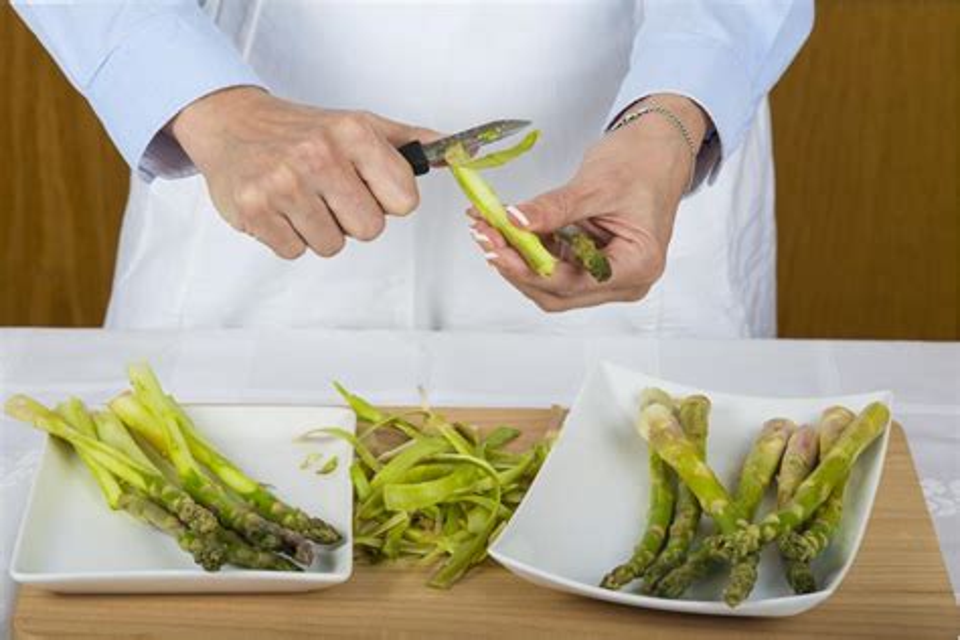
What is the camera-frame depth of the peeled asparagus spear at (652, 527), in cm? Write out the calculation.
Edge pixels: (661, 458), (612, 589)
True size across the view ≈ 9.0 cm
Size in the image = √((661 - 612)² + (589 - 458)²) = 140 px
Focal length ≈ 2860 px
Depth = focal length · true size / size in the image = 2860 · 9.0 / 140 = 183.9 cm
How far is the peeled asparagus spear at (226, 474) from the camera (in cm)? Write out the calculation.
Edge pixels: (129, 368), (334, 547)
True size across the view ≈ 18.2 cm
Size in the image = √((334 - 129)² + (547 - 368)²) = 272 px
Depth = focal length · true size / size in the image = 2860 · 18.2 / 272 = 191.4 cm
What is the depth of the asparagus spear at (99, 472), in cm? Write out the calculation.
Edge pixels: (68, 398), (116, 509)
True size across the view ≈ 8.0 cm
Size in the image = √((116 - 68)² + (509 - 398)²) = 121 px
Depth = focal length · true size / size in the image = 2860 · 8.0 / 121 = 189.1 cm
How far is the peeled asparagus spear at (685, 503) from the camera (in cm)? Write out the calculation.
Edge pixels: (693, 394), (655, 591)
True size across the view ≈ 13.0 cm
Size in the image = √((693 - 655)² + (591 - 394)²) = 201 px
Depth = focal length · true size / size in the image = 2860 · 13.0 / 201 = 185.0 cm
